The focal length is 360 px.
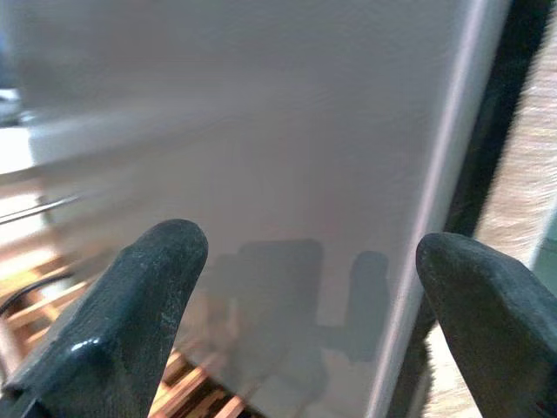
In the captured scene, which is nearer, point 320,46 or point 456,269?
point 456,269

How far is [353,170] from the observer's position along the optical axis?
6.20 inches

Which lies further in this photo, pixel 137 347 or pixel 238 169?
pixel 238 169

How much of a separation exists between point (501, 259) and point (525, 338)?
1.9 centimetres

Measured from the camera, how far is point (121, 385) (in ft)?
0.197

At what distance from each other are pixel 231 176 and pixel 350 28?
103mm

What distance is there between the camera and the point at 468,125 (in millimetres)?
124

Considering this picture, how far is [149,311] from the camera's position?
0.218 ft

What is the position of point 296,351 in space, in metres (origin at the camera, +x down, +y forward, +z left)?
(0.093, 0.235, -0.010)

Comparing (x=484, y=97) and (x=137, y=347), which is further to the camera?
(x=484, y=97)

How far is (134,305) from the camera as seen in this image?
0.203 ft

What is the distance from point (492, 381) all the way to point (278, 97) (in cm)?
13.7

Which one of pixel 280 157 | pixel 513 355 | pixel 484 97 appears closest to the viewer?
pixel 513 355

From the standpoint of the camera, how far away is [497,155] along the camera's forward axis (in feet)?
0.412

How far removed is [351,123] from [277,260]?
0.097 m

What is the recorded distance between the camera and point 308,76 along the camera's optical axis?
153mm

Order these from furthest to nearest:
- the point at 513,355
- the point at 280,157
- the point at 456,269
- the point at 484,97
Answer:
the point at 280,157
the point at 484,97
the point at 456,269
the point at 513,355

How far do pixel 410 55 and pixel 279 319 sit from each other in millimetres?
172

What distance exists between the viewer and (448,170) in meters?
0.134

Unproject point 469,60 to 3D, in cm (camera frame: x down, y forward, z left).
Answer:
(-5.0, 11.7, -6.3)

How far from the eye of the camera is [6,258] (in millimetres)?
405

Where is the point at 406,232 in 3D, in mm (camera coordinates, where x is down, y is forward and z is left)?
(9, 154, -55)

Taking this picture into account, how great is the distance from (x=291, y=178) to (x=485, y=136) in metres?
0.088
